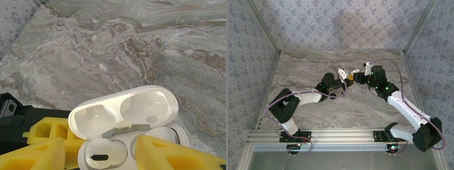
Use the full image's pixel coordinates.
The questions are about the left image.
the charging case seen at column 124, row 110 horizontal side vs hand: right
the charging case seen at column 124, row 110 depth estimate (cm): 10
